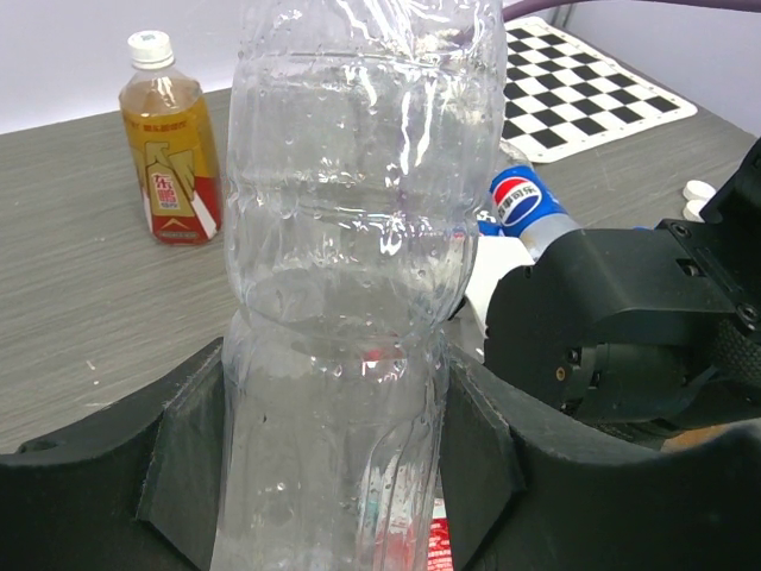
How wide does the cap at (152, 56) measure?
1) 1.8 cm
2) 2.9 cm
=> 2
Please report the distance between the lens and the checkerboard.
1) 71.8 cm
2) 45.9 cm
=> 1
